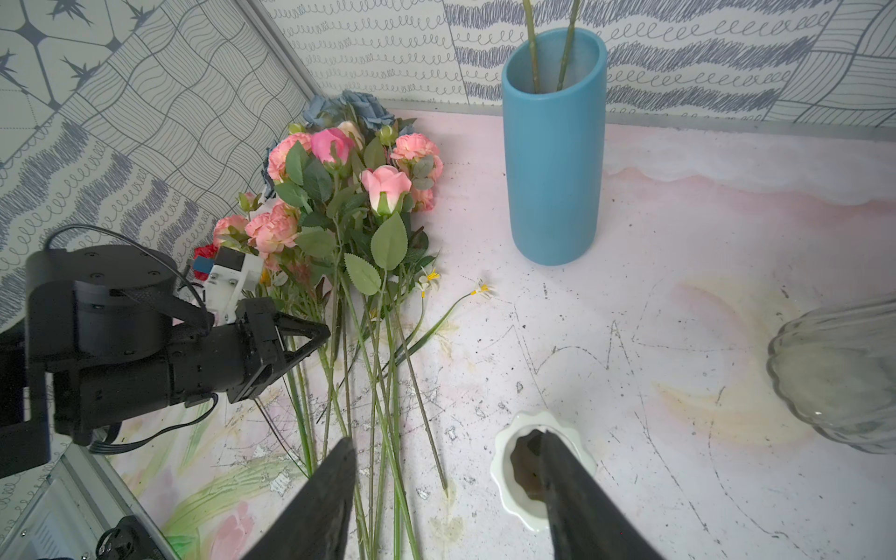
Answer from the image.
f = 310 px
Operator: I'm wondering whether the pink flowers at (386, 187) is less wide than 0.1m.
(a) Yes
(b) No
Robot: a
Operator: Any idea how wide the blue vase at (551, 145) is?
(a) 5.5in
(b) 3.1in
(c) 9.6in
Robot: b
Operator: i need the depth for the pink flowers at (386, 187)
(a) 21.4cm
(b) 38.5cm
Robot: b
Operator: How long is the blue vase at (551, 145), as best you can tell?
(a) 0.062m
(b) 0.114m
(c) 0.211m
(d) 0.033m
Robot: c
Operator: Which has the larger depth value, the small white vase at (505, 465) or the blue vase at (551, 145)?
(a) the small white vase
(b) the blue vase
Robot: b
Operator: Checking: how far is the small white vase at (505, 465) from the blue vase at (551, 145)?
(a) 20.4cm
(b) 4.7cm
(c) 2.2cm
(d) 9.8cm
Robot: a
